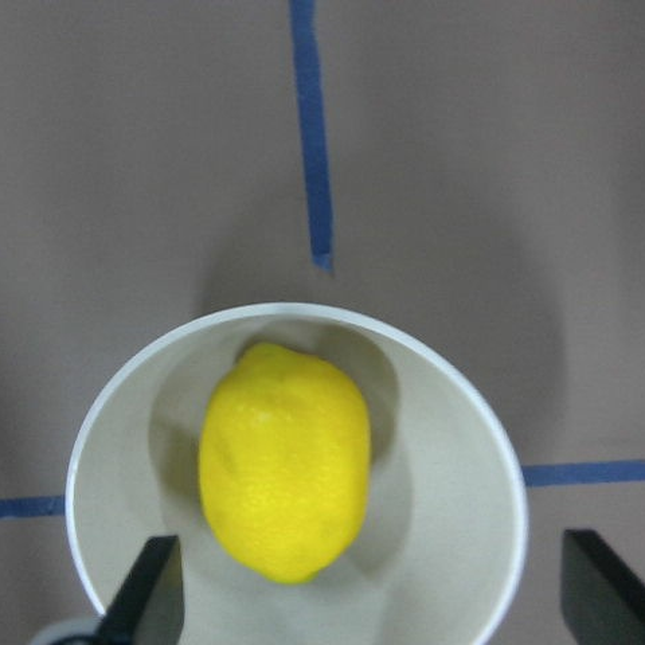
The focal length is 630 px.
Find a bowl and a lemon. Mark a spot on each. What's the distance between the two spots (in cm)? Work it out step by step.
Bowl: pixel (454, 511), depth ≈ 23.7 cm
Lemon: pixel (285, 462), depth ≈ 20.8 cm
Difference across the image ≈ 6.7 cm
Depth difference = 23.7 - 20.8 = 2.9 cm
Total distance = √(difference across the image² + depth difference²) = √(6.7² + 2.9²) = 7.3 cm
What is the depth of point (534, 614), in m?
0.282
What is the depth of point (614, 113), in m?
0.231
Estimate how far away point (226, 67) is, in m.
0.240
